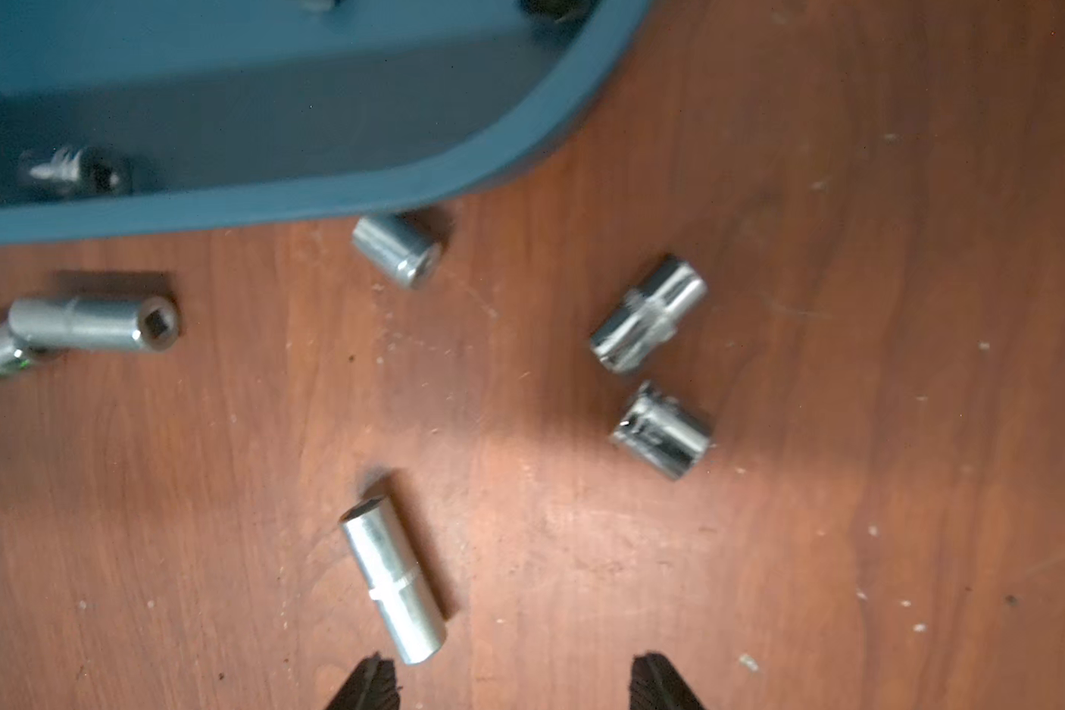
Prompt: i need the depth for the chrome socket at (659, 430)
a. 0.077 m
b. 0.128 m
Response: b

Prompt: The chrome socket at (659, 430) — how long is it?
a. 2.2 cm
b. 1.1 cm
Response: a

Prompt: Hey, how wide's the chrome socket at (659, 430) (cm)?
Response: 1.5 cm.

